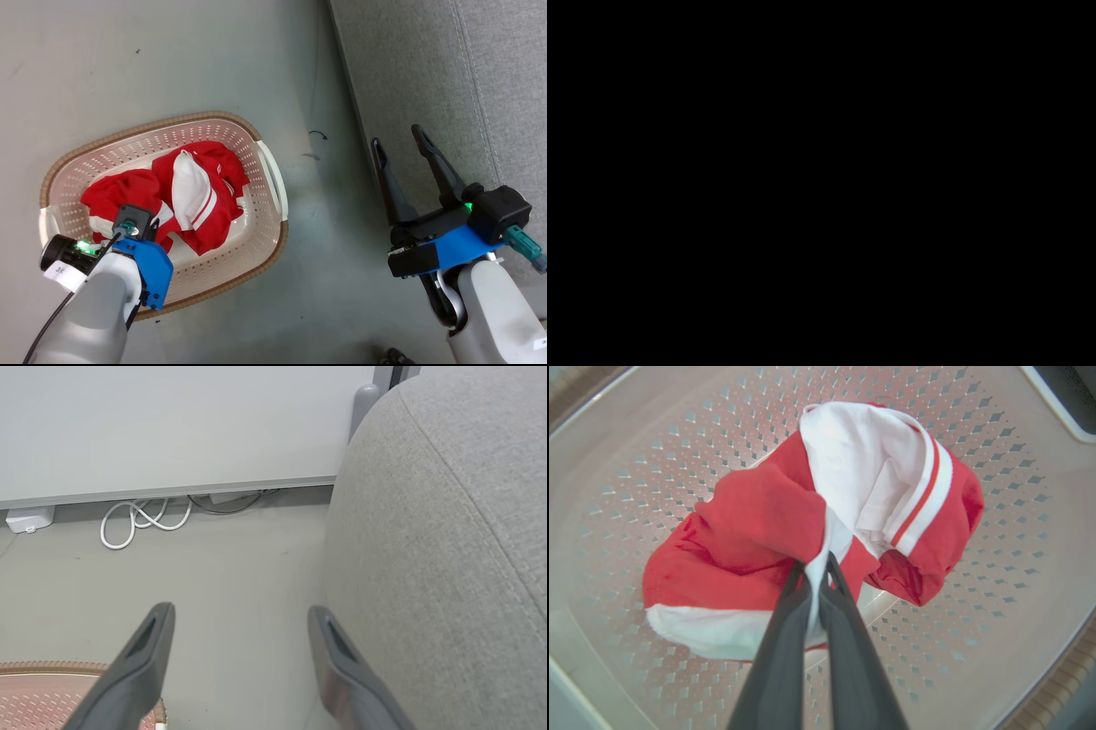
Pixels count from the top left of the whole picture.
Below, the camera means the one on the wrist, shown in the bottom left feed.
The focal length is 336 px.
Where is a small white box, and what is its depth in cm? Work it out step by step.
Pixel: (29, 519)
Endpoints: (6, 522), (52, 518)
Size in the image = sqrt((52 - 6)^2 + (522 - 518)^2) = 46 px
Real size ≈ 9.8 cm
Distance from the camera = focal length * real size / size in the image = 336 * 9.8 / 46 = 71.6 cm
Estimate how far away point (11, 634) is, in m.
0.567
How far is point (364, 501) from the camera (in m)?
0.272
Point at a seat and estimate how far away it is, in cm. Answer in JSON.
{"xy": [527, 559], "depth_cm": 14.0}
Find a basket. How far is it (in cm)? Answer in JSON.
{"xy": [13, 669], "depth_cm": 33.6}
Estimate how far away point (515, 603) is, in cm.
13.5
